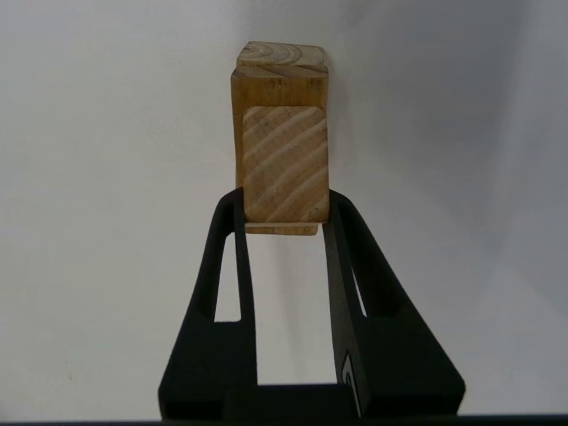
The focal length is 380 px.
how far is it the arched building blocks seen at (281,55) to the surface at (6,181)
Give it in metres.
Roughly 0.180 m.
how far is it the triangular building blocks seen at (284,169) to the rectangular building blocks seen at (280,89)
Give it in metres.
Roughly 0.021 m.
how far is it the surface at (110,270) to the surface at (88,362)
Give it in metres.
Roughly 0.126 m.
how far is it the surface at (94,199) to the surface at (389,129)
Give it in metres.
Roughly 0.157 m.
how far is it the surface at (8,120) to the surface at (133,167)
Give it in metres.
Roughly 0.066 m.
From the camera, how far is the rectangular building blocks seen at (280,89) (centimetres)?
Its depth is about 10.3 cm.
